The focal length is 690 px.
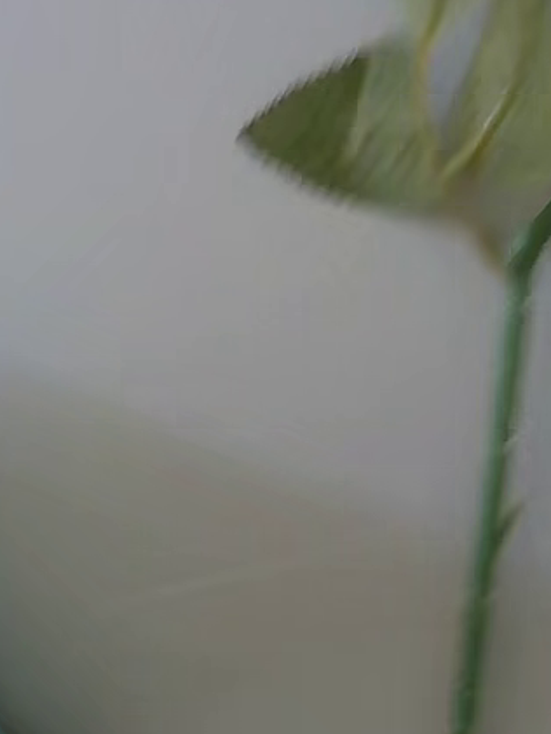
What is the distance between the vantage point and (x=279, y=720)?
6.39 inches

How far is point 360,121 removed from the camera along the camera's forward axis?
0.161 meters

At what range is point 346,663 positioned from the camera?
0.159m

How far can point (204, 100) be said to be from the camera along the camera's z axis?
170mm

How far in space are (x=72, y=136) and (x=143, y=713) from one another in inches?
5.77

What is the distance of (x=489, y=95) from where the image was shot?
0.511 feet

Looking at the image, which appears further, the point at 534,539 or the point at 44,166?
the point at 44,166

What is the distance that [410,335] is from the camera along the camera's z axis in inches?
6.25

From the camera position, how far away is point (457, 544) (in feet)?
0.509

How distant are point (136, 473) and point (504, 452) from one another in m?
0.089

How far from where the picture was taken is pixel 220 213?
0.553ft

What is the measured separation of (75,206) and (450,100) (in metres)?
0.093

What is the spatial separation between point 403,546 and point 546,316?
6.2 centimetres

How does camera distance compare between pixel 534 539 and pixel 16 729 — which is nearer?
pixel 534 539

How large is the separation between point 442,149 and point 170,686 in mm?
146

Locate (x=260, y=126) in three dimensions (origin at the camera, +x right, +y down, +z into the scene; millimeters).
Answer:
(-3, -56, 167)

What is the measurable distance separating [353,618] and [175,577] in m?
0.045

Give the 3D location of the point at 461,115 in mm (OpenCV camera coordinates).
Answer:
(42, -56, 157)

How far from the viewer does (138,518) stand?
0.560 feet

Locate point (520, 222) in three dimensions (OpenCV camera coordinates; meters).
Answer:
(0.055, -0.032, 0.154)
